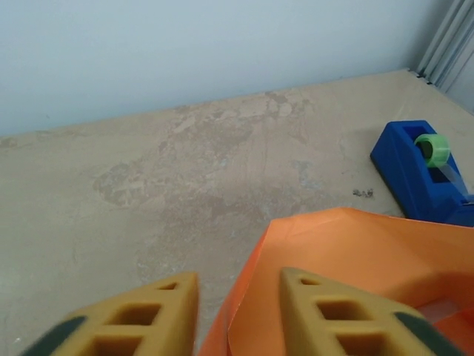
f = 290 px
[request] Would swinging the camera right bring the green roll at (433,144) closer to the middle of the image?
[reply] yes
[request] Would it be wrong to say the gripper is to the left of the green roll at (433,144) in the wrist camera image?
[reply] no
